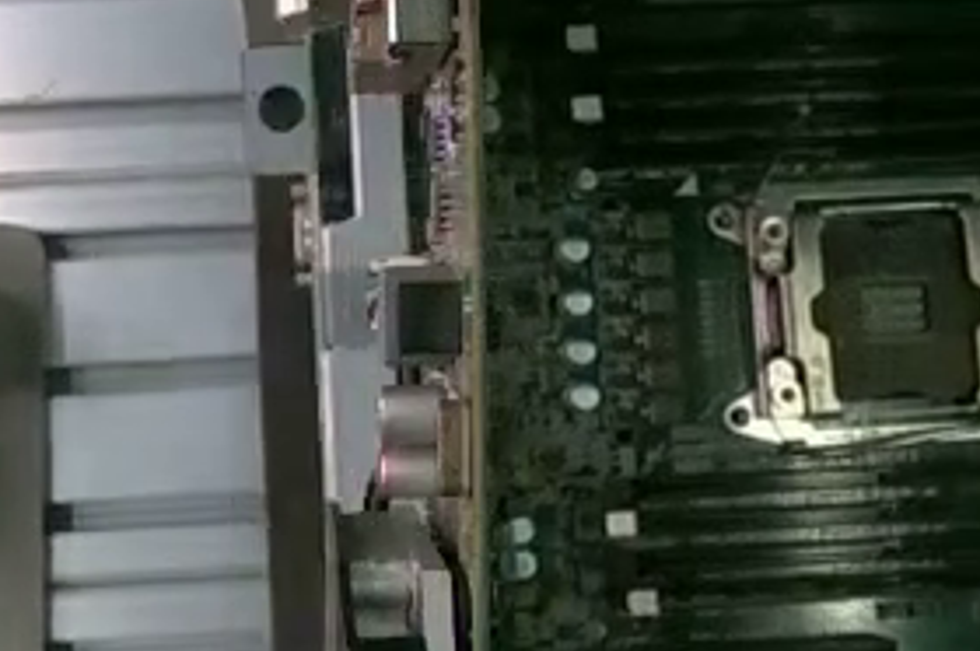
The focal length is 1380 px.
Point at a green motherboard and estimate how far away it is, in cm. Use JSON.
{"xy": [932, 477], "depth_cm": 38.7}
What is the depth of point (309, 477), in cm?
38.5
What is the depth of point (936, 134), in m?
0.40
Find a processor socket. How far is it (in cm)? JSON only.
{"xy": [894, 285], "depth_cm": 39.1}
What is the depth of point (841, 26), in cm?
39.8
